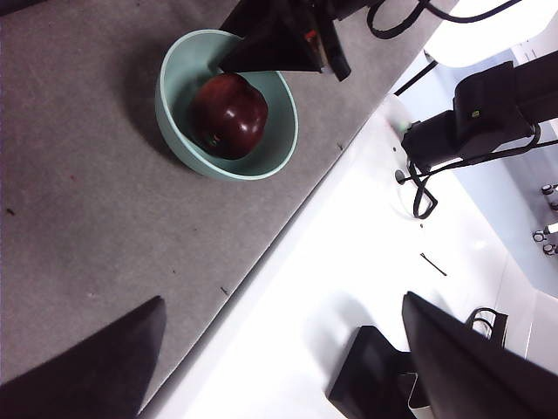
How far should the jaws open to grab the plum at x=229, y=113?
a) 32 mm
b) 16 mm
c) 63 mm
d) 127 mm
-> c
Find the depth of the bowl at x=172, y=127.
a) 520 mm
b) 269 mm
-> b
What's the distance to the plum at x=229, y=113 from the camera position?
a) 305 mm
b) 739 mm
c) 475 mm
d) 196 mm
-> a
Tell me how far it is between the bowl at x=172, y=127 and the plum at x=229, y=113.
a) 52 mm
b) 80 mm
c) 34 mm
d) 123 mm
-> a
